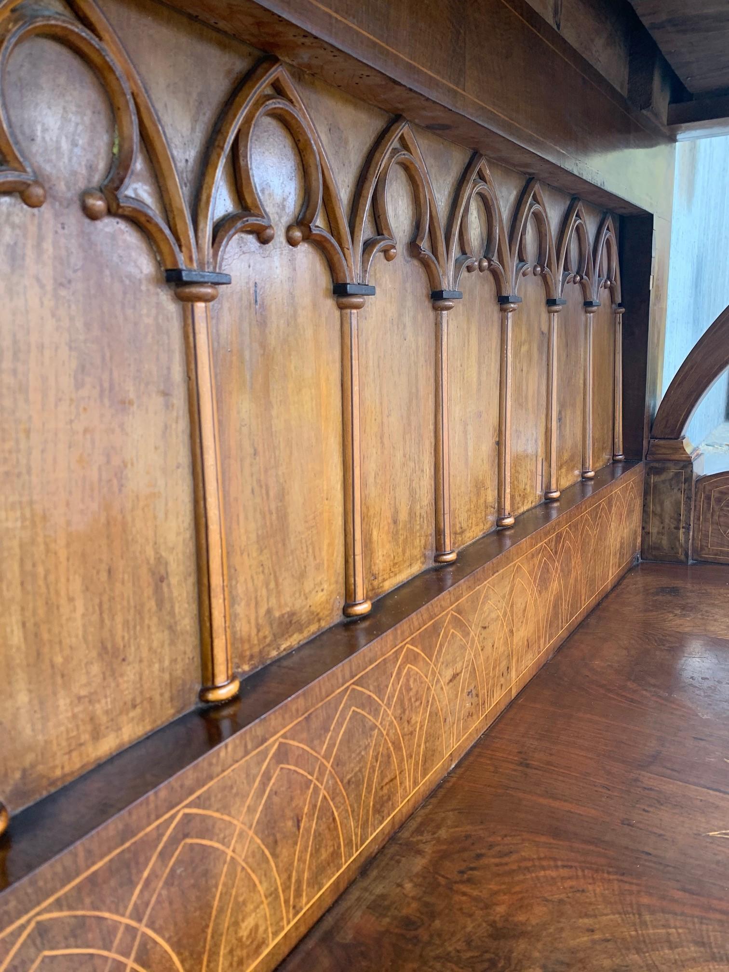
- How far is pixel (14, 627) away from the turned wooden column seen at (207, 483)? Reply in plain English.
- 0.121 metres
- The turned wooden column seen at (207, 483) is how far from the camera? Reply in plain English.
- Depth: 0.563 metres.
- Report the depth difference of pixel (247, 453) with respect to pixel (14, 627). Reply in plain English.
- Roughly 0.115 metres farther from the camera.
- what depth is pixel (54, 742) at
Reply in plain English.
- It's roughly 0.504 metres from the lens.
- From this vantage point, how far off is pixel (132, 96)? Reply in plain English.
- 0.516 metres from the camera.
- From pixel (54, 742), how far is pixel (247, 453)? Reply in plain English.
- About 0.176 metres.
